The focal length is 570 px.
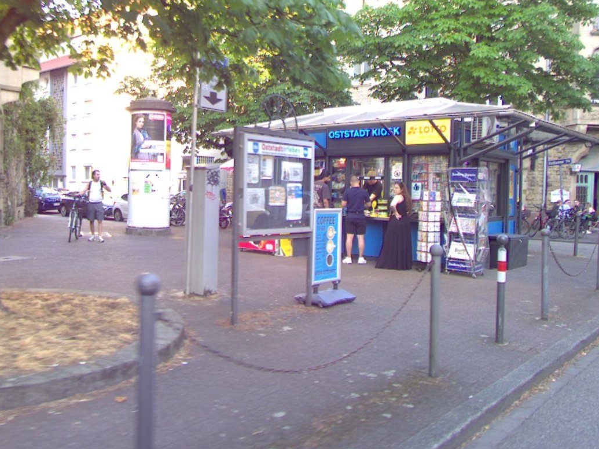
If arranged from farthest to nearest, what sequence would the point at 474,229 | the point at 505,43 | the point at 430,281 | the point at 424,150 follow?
the point at 505,43, the point at 424,150, the point at 474,229, the point at 430,281

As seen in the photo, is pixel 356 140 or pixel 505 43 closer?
pixel 356 140

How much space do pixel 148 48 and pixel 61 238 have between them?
10.6 meters

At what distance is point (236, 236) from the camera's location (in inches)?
240

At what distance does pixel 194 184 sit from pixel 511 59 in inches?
412

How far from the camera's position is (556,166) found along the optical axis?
2756 centimetres

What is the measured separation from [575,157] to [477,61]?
1446 centimetres

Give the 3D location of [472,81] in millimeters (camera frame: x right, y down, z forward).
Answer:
(4284, -3499, 15446)

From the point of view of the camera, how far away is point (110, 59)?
8.01 metres

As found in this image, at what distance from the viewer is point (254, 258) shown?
11535mm

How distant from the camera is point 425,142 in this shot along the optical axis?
1114 cm

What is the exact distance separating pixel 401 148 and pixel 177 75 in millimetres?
5696

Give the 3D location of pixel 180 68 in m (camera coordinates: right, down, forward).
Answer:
(-1.45, -1.85, 6.86)

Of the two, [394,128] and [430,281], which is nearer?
[430,281]

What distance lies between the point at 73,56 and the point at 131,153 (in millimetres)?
9819

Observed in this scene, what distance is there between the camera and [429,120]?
1112cm

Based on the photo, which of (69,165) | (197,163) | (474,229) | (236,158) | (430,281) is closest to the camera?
(236,158)

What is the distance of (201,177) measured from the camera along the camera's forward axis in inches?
295

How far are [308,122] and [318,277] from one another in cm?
458

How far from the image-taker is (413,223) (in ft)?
36.4

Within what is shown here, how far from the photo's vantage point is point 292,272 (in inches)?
388

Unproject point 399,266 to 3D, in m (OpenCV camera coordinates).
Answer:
(1.72, 0.71, 10.87)
